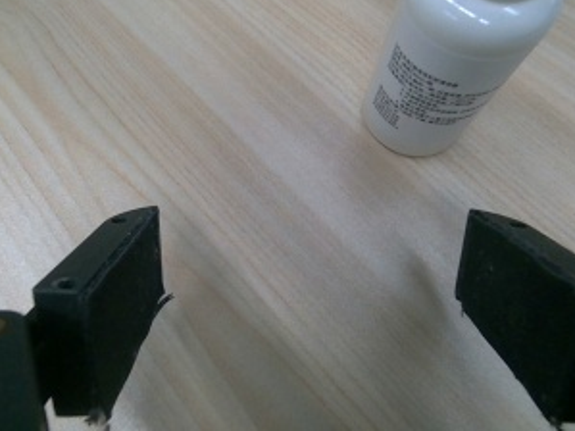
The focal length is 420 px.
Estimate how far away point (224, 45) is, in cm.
13.8
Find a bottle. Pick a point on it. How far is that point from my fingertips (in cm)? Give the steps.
Where the fingertips would meet: pixel (301, 232), depth ≈ 11.2 cm
Bottle: pixel (456, 56), depth ≈ 8.5 cm
Ahead = object depth − fingertip depth = 8.5 − 11.2 = -2.7 cm
Right of the fingertips ≈ 3.0 cm
Down from the fingertips ≈ -3.8 cm
Distance = √(ahead² + right² + down²) = √((-2.7)² + 3.0² + (-3.8)²) = 5.5 cm
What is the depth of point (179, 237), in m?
0.116
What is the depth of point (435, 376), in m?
0.104
